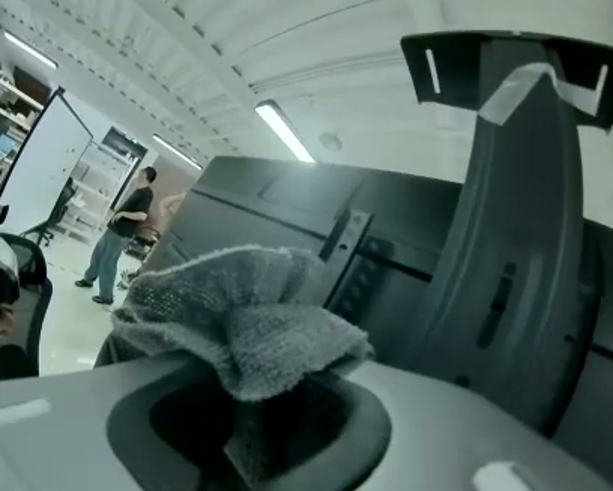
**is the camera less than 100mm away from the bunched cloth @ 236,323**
yes

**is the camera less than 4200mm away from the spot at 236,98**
yes

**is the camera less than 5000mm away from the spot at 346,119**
yes

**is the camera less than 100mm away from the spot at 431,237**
no

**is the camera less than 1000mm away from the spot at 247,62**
no

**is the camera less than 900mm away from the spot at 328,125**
no

